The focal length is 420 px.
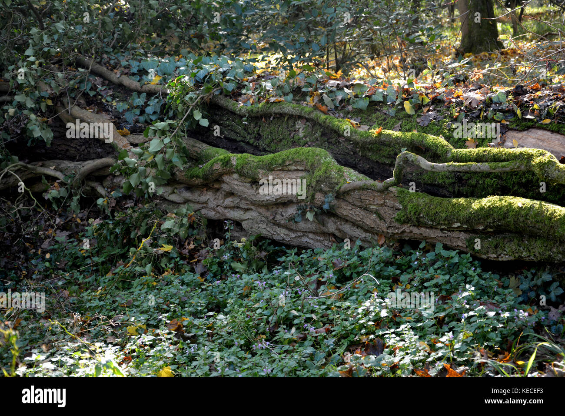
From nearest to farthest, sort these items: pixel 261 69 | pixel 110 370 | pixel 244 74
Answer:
pixel 110 370, pixel 244 74, pixel 261 69

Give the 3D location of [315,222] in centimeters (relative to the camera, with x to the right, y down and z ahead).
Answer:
(37, 16, 473)

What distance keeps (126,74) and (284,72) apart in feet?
7.95

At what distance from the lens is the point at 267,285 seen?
13.8 feet

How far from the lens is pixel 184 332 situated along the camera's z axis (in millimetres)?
3592

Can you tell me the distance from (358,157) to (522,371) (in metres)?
2.80

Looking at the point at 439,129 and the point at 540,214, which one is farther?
the point at 439,129

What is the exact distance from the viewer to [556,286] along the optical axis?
334 centimetres

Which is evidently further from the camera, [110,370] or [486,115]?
[486,115]

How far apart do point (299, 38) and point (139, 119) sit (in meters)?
3.12

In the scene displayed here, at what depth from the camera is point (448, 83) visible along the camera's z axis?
5273mm

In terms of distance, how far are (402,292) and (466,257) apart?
0.69m

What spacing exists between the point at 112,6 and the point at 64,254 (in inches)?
153

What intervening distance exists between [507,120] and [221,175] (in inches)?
127

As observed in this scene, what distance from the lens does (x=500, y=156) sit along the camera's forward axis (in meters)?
3.75

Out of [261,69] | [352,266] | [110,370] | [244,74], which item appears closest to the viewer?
[110,370]

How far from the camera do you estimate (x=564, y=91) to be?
14.0ft

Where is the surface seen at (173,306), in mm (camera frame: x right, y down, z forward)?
(-1016, 918, 3928)

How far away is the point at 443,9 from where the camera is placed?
11938mm

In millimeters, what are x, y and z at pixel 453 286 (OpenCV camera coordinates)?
(1451, 660, 3564)

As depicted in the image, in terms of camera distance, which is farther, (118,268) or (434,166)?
(118,268)

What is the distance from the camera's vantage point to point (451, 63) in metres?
6.94
